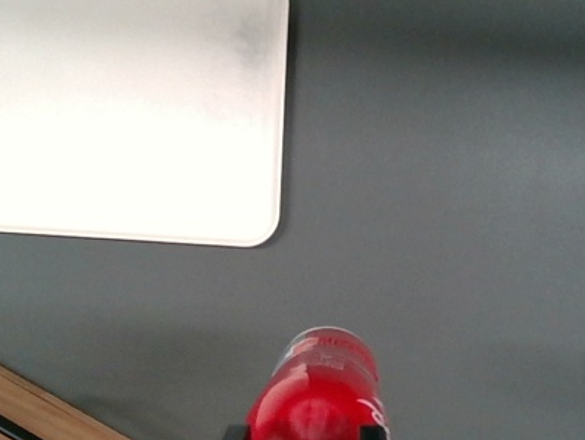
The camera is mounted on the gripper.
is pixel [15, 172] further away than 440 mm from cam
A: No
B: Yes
B

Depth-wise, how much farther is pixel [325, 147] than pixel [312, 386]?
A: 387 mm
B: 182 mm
A

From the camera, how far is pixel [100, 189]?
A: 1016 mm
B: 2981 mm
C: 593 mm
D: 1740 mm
C

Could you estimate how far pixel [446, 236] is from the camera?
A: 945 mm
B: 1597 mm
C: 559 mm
C

